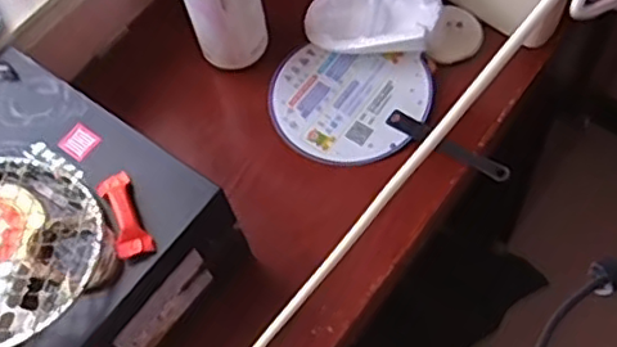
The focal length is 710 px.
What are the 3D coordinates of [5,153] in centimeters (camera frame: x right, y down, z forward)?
(-23.3, -1.4, 56.0)

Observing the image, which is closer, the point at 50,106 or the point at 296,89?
the point at 50,106

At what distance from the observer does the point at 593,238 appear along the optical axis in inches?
55.63

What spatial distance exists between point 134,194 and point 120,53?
0.277m

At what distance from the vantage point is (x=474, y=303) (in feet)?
4.492

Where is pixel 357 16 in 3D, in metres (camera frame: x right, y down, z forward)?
(0.049, -0.153, 0.708)

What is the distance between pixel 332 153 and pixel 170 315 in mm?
219

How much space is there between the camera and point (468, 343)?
1370mm

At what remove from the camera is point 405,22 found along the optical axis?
2.275 feet

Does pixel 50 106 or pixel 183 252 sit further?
pixel 50 106

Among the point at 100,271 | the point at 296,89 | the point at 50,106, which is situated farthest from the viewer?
the point at 296,89

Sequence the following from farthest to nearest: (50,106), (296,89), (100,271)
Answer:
1. (296,89)
2. (50,106)
3. (100,271)

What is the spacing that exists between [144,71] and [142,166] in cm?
26.2

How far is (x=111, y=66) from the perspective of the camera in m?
0.769

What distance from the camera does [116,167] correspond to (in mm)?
549

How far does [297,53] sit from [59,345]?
1.222 feet

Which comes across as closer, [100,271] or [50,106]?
[100,271]

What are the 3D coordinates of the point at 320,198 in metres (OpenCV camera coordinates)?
(0.011, 0.023, 0.642)

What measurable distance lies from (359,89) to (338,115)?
0.035 m

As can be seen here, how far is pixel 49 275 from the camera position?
48.8 cm

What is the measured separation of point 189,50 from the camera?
0.770 m

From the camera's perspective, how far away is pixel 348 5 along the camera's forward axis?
28.27 inches

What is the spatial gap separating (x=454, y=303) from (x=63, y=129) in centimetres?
97.3
